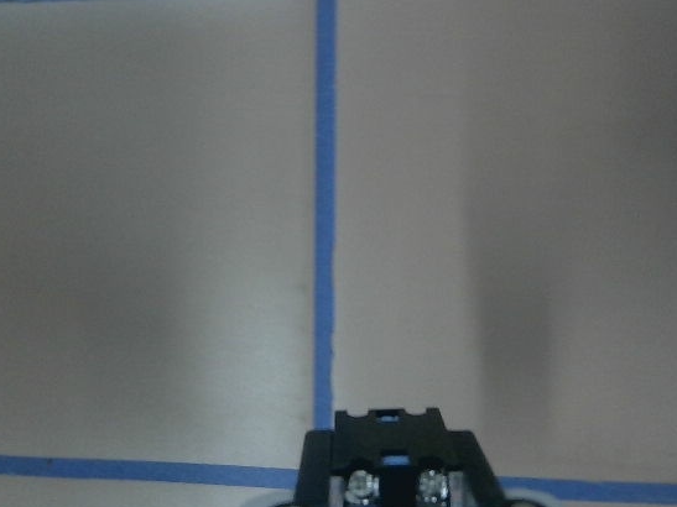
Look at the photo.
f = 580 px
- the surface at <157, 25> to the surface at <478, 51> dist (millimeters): 156
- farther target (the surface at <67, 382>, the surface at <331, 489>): surface at <67, 382>
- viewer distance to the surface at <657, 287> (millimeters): 260
